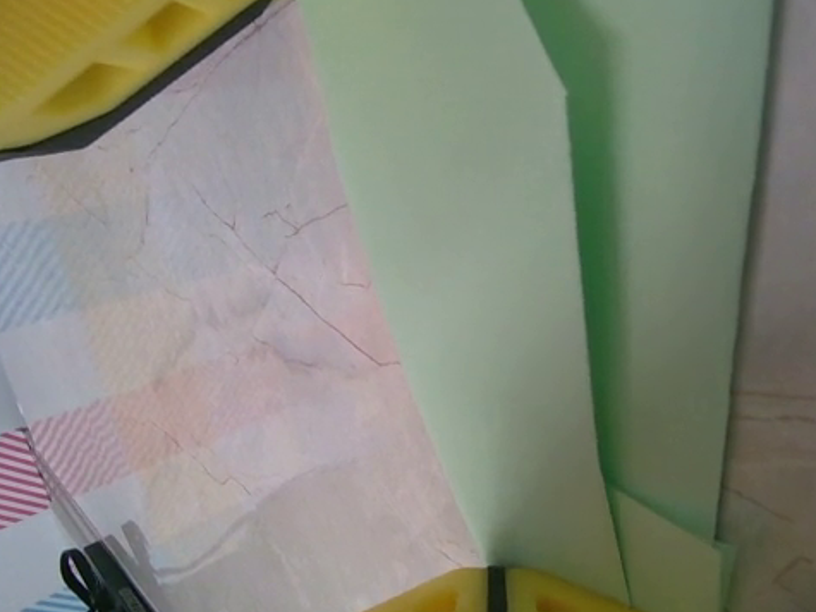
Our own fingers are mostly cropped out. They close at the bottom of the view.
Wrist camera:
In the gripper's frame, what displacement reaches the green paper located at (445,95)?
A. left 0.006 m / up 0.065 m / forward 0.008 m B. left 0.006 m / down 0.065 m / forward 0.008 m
A
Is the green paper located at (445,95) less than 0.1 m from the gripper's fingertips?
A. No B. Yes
B
